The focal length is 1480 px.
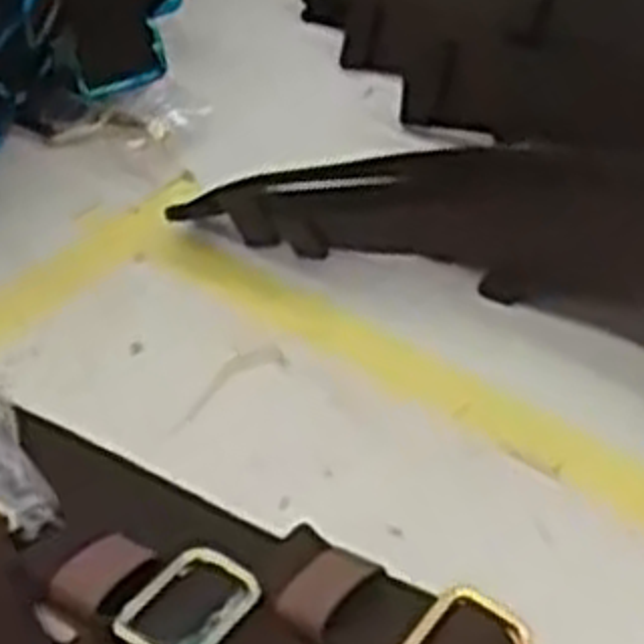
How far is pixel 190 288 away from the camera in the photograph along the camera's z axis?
61.7 centimetres

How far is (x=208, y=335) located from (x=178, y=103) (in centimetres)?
14.9

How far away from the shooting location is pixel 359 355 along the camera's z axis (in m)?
0.59

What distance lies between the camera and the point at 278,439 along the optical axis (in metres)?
0.55

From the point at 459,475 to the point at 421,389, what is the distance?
0.05 meters

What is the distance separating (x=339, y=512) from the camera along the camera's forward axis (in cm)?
52.3

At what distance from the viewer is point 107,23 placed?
767mm

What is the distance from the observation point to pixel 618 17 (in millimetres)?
666

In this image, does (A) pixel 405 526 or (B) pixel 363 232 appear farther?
(B) pixel 363 232

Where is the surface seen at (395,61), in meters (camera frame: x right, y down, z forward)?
(0.036, -0.127, 0.718)

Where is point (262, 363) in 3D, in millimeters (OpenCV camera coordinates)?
(-23, 16, 583)

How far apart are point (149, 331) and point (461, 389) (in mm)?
127

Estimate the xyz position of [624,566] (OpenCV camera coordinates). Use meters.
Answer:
(0.097, 0.078, 0.496)

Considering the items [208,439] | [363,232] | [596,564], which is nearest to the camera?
[596,564]

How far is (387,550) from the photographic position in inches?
20.05

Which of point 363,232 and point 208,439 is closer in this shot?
point 208,439

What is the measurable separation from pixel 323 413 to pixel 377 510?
53mm

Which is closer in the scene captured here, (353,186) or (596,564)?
(596,564)

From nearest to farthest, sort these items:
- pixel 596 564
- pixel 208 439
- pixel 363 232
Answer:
pixel 596 564 < pixel 208 439 < pixel 363 232

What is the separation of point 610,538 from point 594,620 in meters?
0.04

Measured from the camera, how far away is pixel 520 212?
1.940ft

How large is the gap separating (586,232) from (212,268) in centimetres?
15.6

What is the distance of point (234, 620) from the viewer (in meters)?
0.46
